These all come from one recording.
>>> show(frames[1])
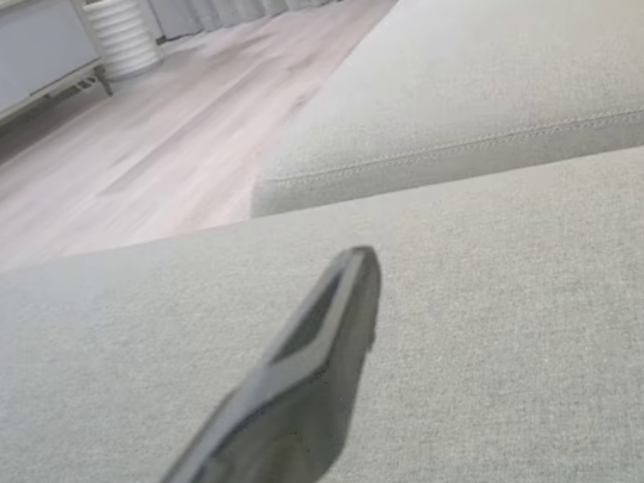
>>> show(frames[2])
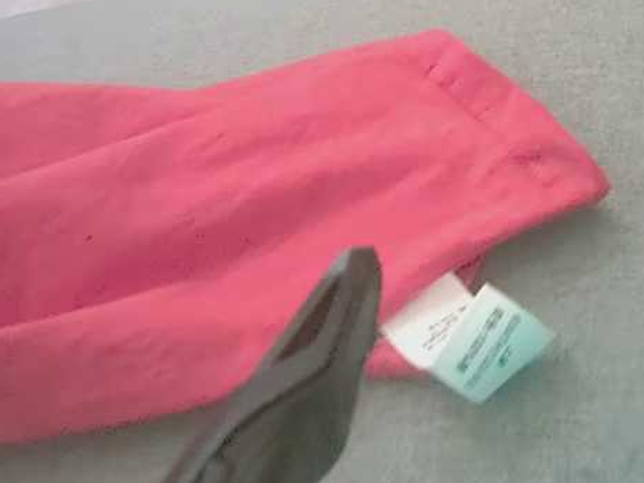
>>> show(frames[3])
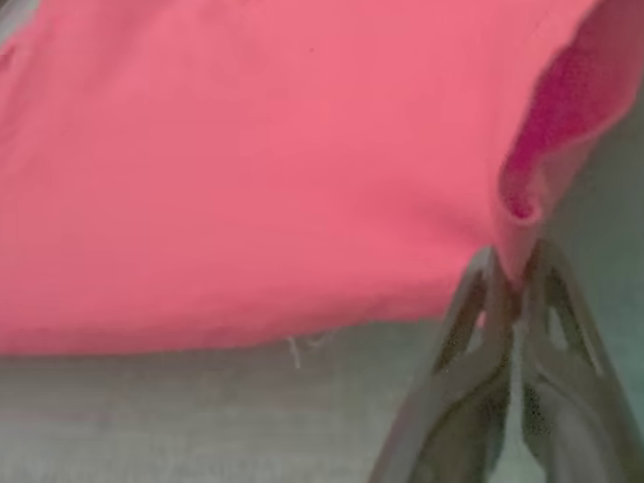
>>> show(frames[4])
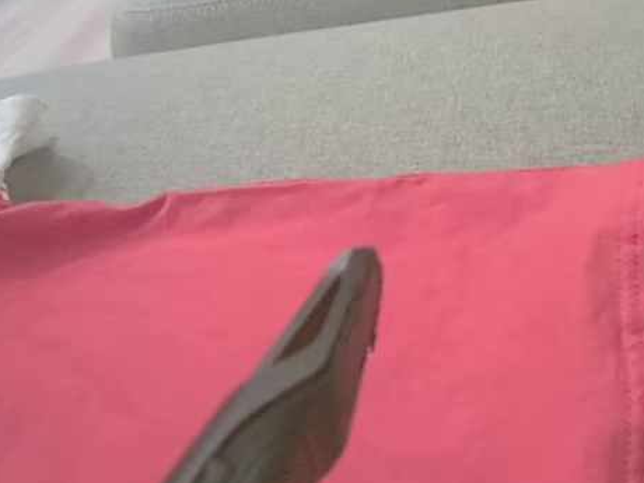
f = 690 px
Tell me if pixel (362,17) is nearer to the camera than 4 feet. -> yes
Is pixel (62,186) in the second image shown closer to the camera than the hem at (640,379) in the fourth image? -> no
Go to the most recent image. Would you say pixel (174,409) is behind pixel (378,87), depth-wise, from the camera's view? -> no
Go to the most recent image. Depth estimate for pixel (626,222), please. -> 0.7 feet
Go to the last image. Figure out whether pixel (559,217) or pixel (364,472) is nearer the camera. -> pixel (364,472)
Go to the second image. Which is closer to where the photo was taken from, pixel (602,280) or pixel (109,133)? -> pixel (602,280)
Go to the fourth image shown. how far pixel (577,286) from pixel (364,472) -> 0.3 feet
